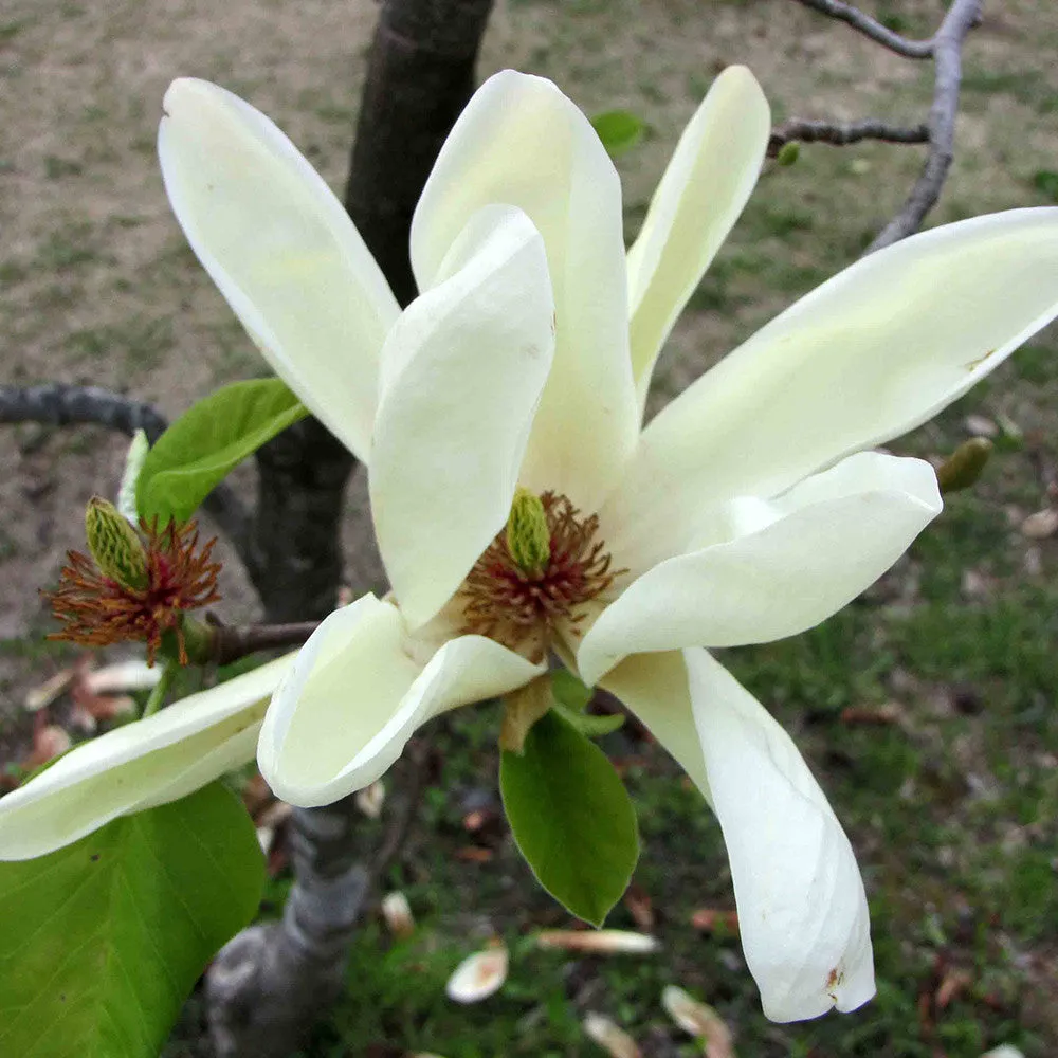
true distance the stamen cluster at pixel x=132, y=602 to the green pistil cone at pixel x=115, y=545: 1.3 cm
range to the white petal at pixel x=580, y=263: 29.6 cm
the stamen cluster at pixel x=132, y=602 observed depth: 30.7 cm
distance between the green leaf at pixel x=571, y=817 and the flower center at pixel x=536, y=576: 4.5 cm
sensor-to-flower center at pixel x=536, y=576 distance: 31.4 cm
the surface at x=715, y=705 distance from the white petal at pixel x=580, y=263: 8.2 cm
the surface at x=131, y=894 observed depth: 29.8 cm
